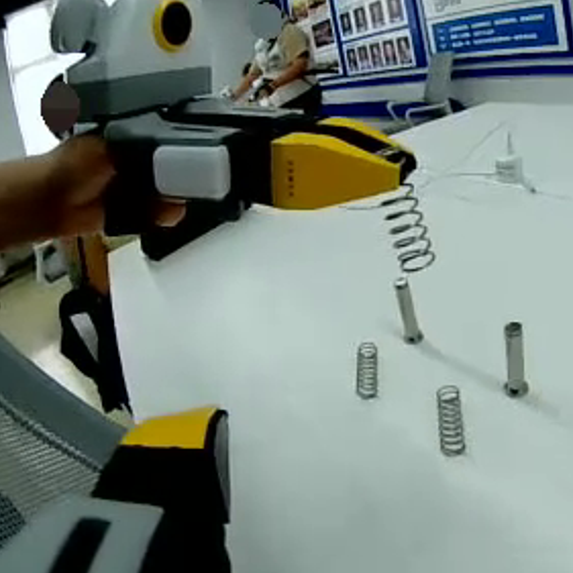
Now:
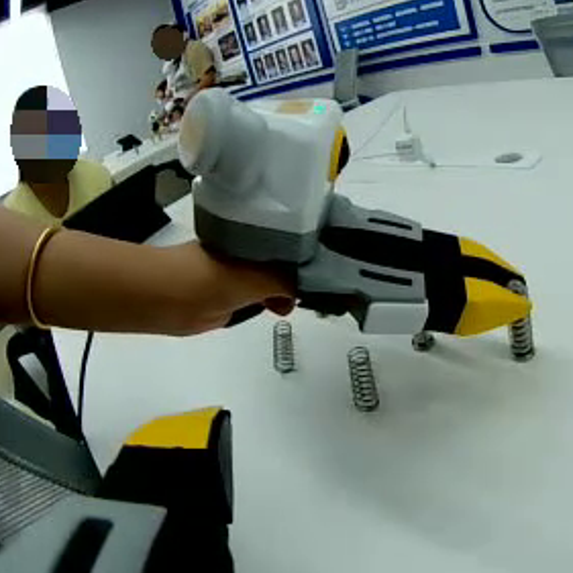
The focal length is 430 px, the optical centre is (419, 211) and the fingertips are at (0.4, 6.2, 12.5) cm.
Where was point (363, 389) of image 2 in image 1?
[450, 429]
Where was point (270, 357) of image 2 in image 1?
[352, 378]
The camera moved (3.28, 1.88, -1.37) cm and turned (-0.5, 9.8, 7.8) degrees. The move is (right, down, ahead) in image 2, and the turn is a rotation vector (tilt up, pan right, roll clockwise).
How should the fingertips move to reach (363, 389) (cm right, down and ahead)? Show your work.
In image 1: (450, 429)
Lens distortion: too large to triangulate
Depth by eye ≈ 26.2 cm
Right of the camera ≈ -3.7 cm
Down from the camera ≈ 11.6 cm
From the fingertips = (right, down, depth) - fingertips = (-3.7, 11.6, 26.2) - (0.4, 6.2, 12.5) = (-4.1, 5.4, 13.7) cm
If I closed now, would that point be between the fingertips? no
